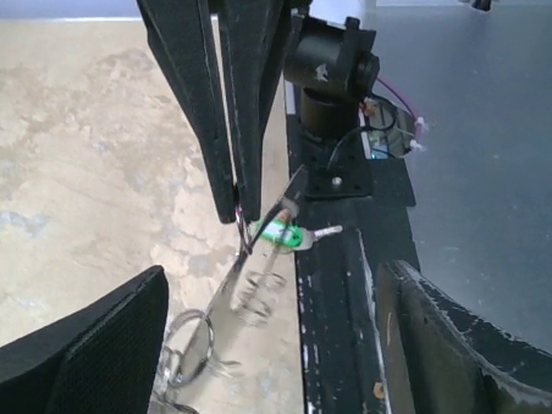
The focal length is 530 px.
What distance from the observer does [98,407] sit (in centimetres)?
9.0

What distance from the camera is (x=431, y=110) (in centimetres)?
60.9

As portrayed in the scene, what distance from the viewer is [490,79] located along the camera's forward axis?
0.646 metres

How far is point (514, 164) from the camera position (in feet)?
1.823

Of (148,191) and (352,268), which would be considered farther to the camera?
(148,191)

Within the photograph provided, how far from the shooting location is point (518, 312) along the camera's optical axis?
0.450 meters

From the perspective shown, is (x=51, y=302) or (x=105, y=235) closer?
(x=51, y=302)

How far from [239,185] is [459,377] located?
0.297 feet

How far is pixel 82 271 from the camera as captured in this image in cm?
48.6

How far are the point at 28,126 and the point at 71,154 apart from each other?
0.073 meters

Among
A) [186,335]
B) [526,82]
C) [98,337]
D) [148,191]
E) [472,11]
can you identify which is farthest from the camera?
[472,11]

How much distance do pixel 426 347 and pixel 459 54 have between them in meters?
0.666

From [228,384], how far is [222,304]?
7.0 cm

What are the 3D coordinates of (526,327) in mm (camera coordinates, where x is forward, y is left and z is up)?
(440, -215, -103)

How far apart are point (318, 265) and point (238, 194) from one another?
0.338 metres

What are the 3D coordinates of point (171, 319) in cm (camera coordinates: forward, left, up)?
(45.7, 8.8, -9.5)

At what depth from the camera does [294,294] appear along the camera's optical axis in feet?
1.543

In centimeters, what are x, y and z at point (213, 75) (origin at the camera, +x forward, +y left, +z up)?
(14.0, 1.7, 3.5)

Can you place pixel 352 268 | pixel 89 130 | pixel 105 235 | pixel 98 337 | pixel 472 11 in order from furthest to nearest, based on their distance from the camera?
1. pixel 472 11
2. pixel 89 130
3. pixel 105 235
4. pixel 352 268
5. pixel 98 337

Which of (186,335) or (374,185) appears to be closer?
(186,335)

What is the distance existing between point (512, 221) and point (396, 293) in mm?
439

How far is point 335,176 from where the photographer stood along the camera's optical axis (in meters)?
0.543

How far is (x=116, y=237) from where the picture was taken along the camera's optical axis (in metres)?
0.509
